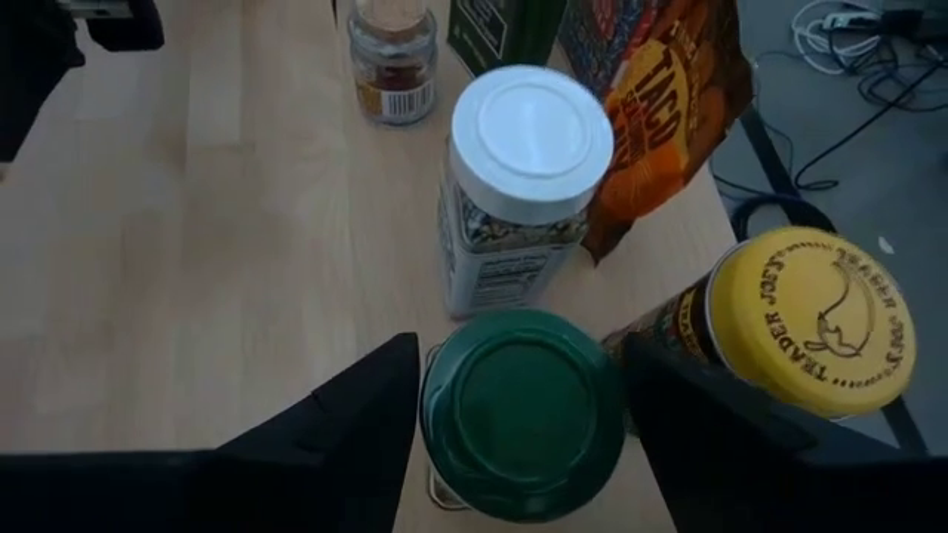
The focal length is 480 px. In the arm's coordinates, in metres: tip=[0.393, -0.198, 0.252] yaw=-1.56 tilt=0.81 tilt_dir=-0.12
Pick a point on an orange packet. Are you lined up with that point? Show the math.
Orange packet: pixel (668, 102)
Where the gripper would land if lowered straight down: (525, 349)
Offset right in the image ~ 0.060 m
Offset up in the image ~ 0.097 m
Image right, in the arm's axes = (cos(yaw), sin(yaw)) = (cos(-1.56), sin(-1.56)) = (0.011, -1.000)
Image up, in the arm's axes = (-sin(yaw), cos(yaw)) = (1.000, 0.011)
Move = offset right * image right + offset up * image up = 0.060 * (0.011, -1.000) + 0.097 * (1.000, 0.011) = (0.098, -0.059) m
Goal = tip + move = (0.393, -0.198) + (0.098, -0.059) = (0.491, -0.257) m
Distance to move = sqrt(0.098**2 + (-0.059)**2) = 0.114 m
Lined up (within 0.02 m)? 0.114 >= 0.02, so no
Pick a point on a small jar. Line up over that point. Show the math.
Small jar: pixel (394, 59)
Where the gripper would land if lowered straight down: (525, 349)
Offset right in the image ~ -0.041 m
Offset up in the image ~ 0.143 m
Image right, in the arm's axes = (cos(yaw), sin(yaw)) = (cos(-1.56), sin(-1.56)) = (0.011, -1.000)
Image up, in the arm's axes = (-sin(yaw), cos(yaw)) = (1.000, 0.011)
Move = offset right * image right + offset up * image up = -0.041 * (0.011, -1.000) + 0.143 * (1.000, 0.011) = (0.143, 0.043) m
Goal = tip + move = (0.393, -0.198) + (0.143, 0.043) = (0.536, -0.155) m
Distance to move = sqrt(0.143**2 + 0.043**2) = 0.149 m
Lined up before the move (within 0.02 m)? 0.149 >= 0.02, so no
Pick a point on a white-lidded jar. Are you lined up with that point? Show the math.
White-lidded jar: pixel (529, 148)
Where the gripper would land if lowered straight down: (525, 349)
Offset right in the image ~ 0.003 m
Offset up in the image ~ 0.054 m
Image right, in the arm's axes = (cos(yaw), sin(yaw)) = (cos(-1.56), sin(-1.56)) = (0.011, -1.000)
Image up, in the arm's axes = (-sin(yaw), cos(yaw)) = (1.000, 0.011)
Move = offset right * image right + offset up * image up = 0.003 * (0.011, -1.000) + 0.054 * (1.000, 0.011) = (0.054, -0.002) m
Goal = tip + move = (0.393, -0.198) + (0.054, -0.002) = (0.447, -0.200) m
Distance to move = sqrt(0.054**2 + (-0.002)**2) = 0.054 m
Lined up (within 0.02 m)? 0.054 >= 0.02, so no
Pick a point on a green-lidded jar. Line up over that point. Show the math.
Green-lidded jar: pixel (522, 415)
Where the gripper would land if lowered straight down: (525, 349)
Offset right in the image ~ -0.006 m
Offset up in the image ~ -0.018 m
Image right, in the arm's axes = (cos(yaw), sin(yaw)) = (cos(-1.56), sin(-1.56)) = (0.011, -1.000)
Image up, in the arm's axes = (-sin(yaw), cos(yaw)) = (1.000, 0.011)
Move = offset right * image right + offset up * image up = -0.006 * (0.011, -1.000) + (-0.018) * (1.000, 0.011) = (-0.018, 0.006) m
Goal = tip + move = (0.393, -0.198) + (-0.018, 0.006) = (0.375, -0.192) m
Distance to move = sqrt((-0.018)**2 + 0.006**2) = 0.019 m
Lined up before the move (within 0.02 m)? 0.019 < 0.02, so yes
